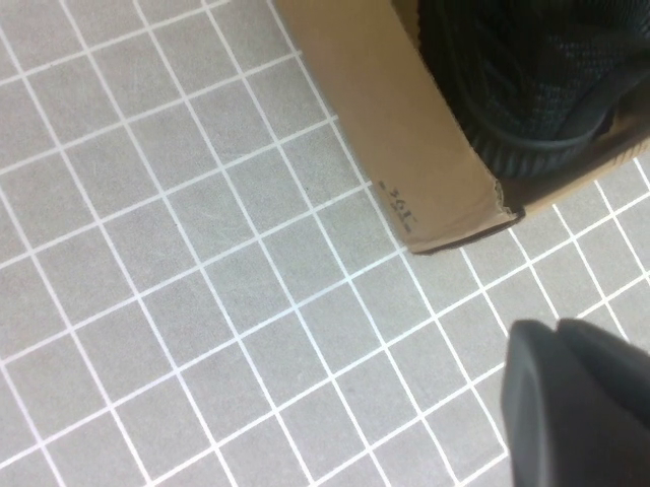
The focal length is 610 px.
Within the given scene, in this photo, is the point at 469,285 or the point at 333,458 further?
the point at 469,285

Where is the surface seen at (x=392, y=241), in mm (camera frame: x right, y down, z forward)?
(49, -5, 390)

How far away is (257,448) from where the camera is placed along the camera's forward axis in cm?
34.9

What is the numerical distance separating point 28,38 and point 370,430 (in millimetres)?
305

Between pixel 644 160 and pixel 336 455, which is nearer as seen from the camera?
pixel 336 455

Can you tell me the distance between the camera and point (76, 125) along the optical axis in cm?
35.5

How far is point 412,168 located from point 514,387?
22.7 cm

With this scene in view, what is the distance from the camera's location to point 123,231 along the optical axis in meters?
0.351

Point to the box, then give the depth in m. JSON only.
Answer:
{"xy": [406, 133], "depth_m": 0.317}

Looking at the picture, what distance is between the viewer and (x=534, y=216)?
41.7 centimetres

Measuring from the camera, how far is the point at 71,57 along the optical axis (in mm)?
361

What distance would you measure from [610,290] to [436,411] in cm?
15.3

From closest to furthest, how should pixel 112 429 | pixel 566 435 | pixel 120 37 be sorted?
pixel 566 435 → pixel 112 429 → pixel 120 37

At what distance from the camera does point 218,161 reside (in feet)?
1.218

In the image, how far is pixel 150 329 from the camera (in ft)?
1.135

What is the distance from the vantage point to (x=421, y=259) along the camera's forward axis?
1.287 ft

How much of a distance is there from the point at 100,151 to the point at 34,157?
35mm

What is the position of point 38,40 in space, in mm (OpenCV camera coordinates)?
(-162, -123, 358)
